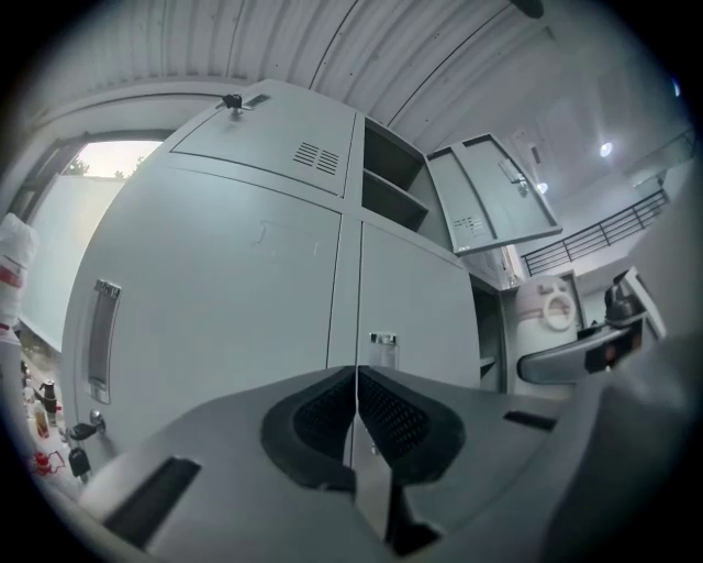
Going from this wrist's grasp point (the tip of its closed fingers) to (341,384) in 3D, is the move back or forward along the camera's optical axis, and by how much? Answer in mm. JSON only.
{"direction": "back", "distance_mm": 21}

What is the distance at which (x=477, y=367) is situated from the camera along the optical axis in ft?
0.88

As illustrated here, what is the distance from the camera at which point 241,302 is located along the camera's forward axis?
0.12 meters

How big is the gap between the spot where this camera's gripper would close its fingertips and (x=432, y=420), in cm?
6.6

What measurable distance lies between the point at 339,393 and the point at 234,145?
306 mm

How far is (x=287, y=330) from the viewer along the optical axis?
0.450 feet

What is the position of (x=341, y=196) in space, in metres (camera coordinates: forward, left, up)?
(0.219, 0.018, 0.122)

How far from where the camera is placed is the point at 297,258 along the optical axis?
16.2 cm

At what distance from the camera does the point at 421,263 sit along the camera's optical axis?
0.26 m

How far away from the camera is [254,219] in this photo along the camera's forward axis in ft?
0.49

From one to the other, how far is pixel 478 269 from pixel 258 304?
48.9 centimetres

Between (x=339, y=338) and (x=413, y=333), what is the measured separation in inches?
4.13

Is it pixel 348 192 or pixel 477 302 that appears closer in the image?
pixel 348 192

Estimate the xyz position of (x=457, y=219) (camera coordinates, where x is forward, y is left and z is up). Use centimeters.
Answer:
(36.7, -26.3, 16.1)

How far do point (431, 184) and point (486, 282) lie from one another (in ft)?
1.13

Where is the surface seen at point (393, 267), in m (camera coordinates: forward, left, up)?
(0.224, -0.055, 0.020)

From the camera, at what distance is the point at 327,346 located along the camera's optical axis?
0.494 ft

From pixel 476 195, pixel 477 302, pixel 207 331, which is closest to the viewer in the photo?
pixel 207 331

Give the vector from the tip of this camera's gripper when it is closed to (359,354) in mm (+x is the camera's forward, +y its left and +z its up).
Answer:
(53, 2, -21)

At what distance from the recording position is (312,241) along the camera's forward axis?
6.93 inches

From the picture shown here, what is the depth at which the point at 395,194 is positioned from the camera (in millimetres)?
414

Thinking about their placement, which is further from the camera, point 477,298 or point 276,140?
point 477,298

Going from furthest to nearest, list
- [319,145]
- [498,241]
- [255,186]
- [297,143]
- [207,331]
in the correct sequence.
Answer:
[498,241]
[319,145]
[297,143]
[255,186]
[207,331]

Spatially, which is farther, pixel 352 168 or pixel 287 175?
pixel 352 168

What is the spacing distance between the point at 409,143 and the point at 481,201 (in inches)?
12.91

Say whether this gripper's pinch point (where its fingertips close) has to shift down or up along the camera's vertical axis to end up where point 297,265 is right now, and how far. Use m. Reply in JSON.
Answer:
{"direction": "up", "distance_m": 0.070}

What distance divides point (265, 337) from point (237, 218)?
0.394 ft
